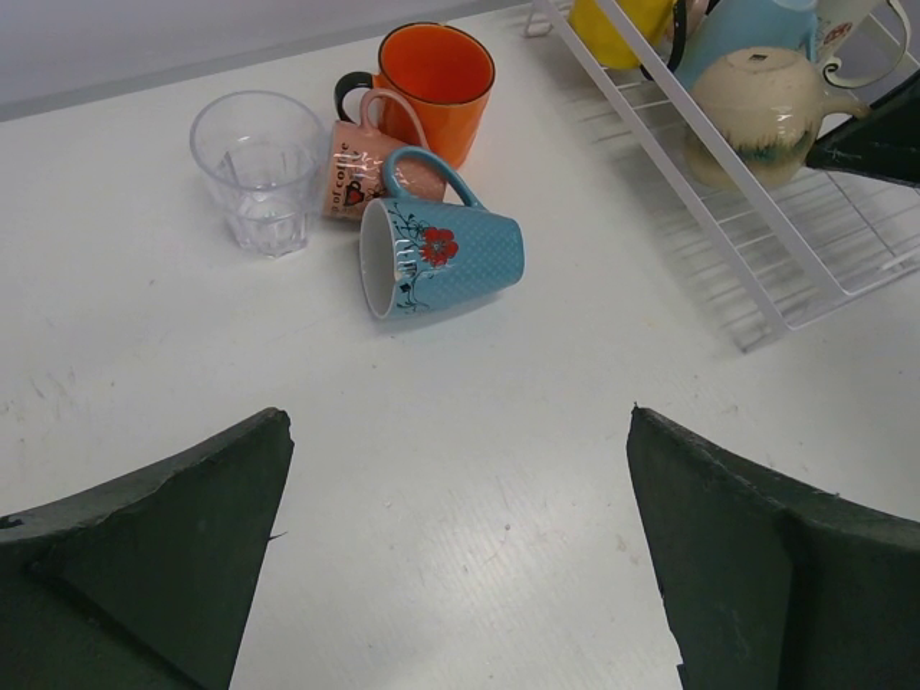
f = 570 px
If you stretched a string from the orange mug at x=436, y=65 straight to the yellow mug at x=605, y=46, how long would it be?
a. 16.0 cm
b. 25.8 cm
a
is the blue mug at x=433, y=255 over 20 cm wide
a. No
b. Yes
a
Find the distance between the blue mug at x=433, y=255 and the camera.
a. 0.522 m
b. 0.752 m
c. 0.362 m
c
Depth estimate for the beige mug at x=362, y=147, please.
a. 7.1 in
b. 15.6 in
b
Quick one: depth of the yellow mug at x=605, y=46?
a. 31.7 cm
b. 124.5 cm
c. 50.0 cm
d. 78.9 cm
c
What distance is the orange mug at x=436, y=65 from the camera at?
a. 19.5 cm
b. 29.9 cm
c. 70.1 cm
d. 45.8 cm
d
